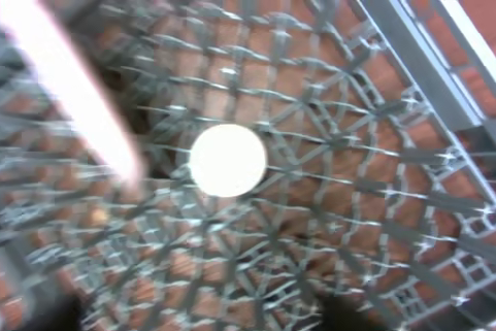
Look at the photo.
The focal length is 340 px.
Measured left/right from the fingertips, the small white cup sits 2 cm right.
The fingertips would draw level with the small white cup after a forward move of 18 cm.
